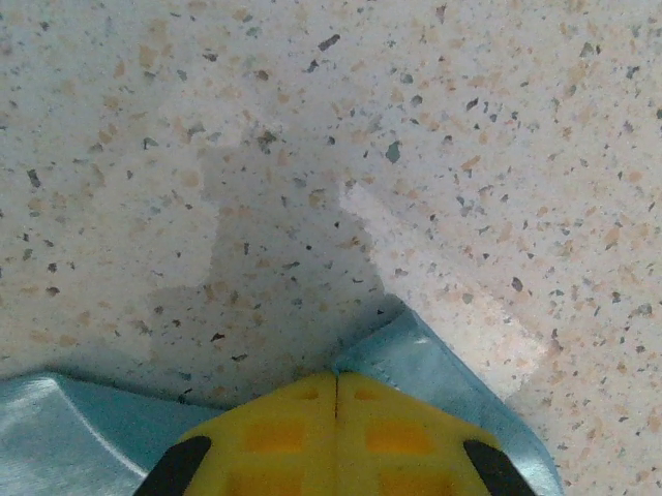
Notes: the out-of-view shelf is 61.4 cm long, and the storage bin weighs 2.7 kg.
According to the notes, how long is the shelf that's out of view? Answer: The shelf is 61.4 cm long.
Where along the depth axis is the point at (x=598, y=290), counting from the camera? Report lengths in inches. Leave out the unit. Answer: 4.0
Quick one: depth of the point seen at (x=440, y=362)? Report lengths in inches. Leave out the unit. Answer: 3.5
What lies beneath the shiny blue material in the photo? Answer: A pale speckled surface
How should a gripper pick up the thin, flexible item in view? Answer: Pinch it gently by a raised edge or fold and lift slowly so it doesn't slip or tear.
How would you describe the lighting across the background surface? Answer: Uneven, with soft shadows and brighter patches
